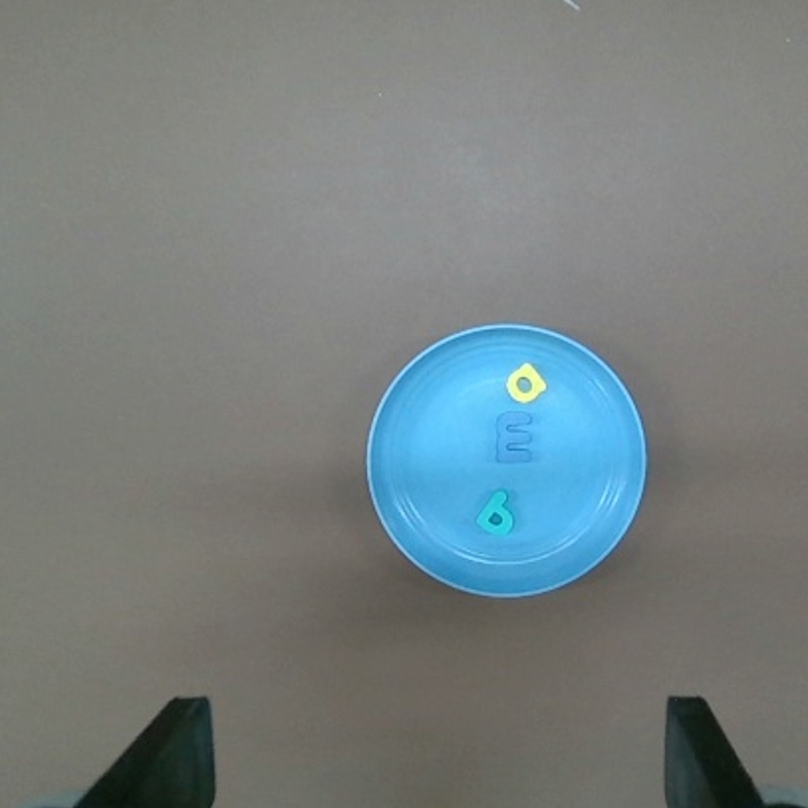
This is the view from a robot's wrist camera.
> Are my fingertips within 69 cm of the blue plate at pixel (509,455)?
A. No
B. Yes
B
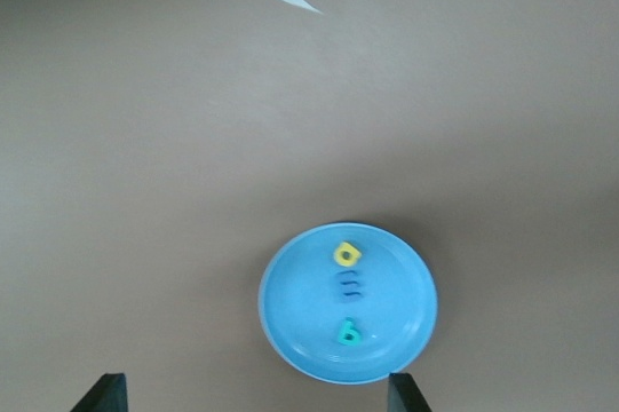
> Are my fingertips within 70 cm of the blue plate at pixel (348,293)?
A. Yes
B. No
A
